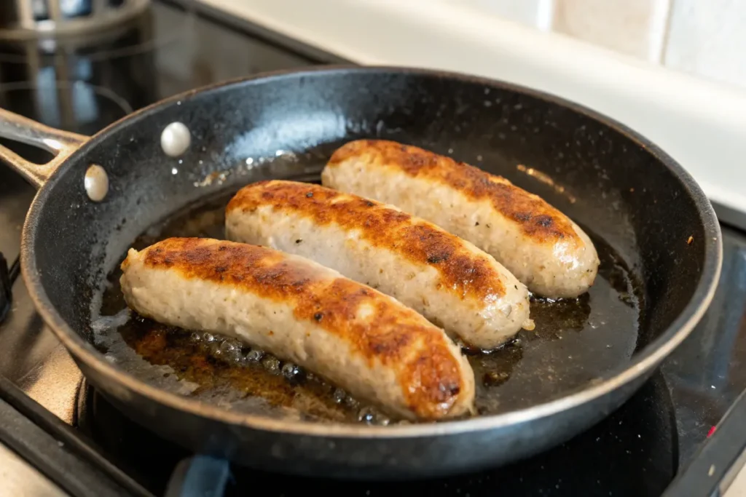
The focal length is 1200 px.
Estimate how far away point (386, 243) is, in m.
0.48
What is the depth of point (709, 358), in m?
0.47
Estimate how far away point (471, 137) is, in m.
0.59
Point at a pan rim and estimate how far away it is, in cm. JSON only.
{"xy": [412, 429], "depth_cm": 36.4}
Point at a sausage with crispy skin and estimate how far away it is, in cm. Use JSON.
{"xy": [302, 321], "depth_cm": 44.2}
